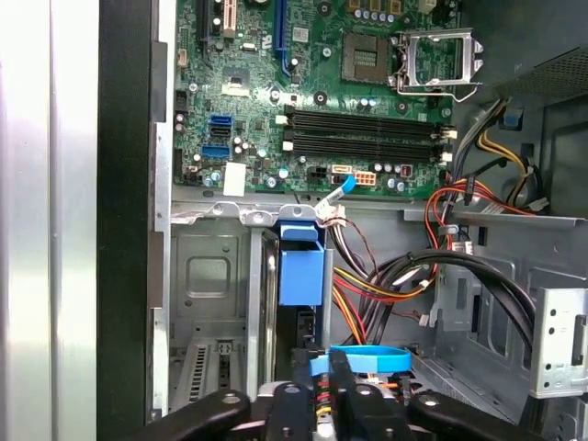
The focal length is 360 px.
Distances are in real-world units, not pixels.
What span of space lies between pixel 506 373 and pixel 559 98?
24.4cm

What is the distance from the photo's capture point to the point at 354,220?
1.088 feet

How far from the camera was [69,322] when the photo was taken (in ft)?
0.99

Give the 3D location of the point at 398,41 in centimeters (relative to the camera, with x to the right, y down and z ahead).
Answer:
(9.1, -16.0, 31.4)

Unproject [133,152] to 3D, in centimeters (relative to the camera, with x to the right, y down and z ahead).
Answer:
(-6.2, -2.8, 13.9)

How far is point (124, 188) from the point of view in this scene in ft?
0.46

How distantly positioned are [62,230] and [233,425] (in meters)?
0.27

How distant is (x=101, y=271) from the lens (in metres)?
0.14

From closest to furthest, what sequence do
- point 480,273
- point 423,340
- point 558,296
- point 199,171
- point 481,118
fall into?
point 558,296 → point 480,273 → point 199,171 → point 481,118 → point 423,340

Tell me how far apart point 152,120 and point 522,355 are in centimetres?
26.6

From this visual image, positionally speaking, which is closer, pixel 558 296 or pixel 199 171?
pixel 558 296

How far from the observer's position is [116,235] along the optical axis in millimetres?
140

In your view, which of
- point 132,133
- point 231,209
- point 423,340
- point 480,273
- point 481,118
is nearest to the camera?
point 132,133

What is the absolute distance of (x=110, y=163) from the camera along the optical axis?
13.8cm

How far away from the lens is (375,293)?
0.27 meters

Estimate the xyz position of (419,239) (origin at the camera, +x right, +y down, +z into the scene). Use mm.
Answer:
(119, 13, 345)

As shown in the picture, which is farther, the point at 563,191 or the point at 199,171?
the point at 563,191

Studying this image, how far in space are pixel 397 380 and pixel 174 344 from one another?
201 mm

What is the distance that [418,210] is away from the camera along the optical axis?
0.34 m

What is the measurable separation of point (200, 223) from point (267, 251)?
149 millimetres

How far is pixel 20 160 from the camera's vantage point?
288 millimetres

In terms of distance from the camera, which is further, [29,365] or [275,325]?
[29,365]

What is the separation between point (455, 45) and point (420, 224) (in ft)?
0.53
